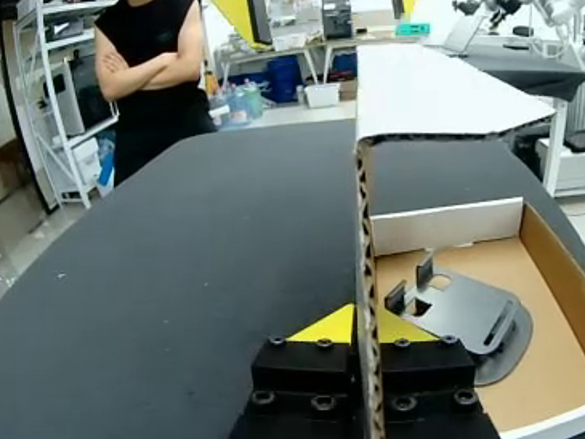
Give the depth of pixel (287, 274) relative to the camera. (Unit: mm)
Approximately 294 millimeters.
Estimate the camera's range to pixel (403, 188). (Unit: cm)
Approximately 37.9 centimeters.
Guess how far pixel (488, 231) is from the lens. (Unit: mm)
251 millimeters from the camera.
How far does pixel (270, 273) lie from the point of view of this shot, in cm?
Estimated at 30.1 centimeters.
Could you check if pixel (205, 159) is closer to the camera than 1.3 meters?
Yes
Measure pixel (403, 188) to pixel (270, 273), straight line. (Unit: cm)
Estimated: 18.8 centimeters.
